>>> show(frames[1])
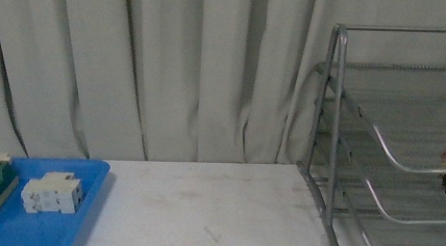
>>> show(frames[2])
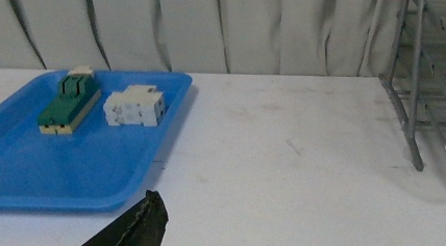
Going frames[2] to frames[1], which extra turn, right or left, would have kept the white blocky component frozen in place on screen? left
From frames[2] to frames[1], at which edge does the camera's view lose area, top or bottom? bottom
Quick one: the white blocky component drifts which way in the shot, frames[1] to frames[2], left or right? right
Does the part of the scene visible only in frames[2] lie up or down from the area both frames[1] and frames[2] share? down
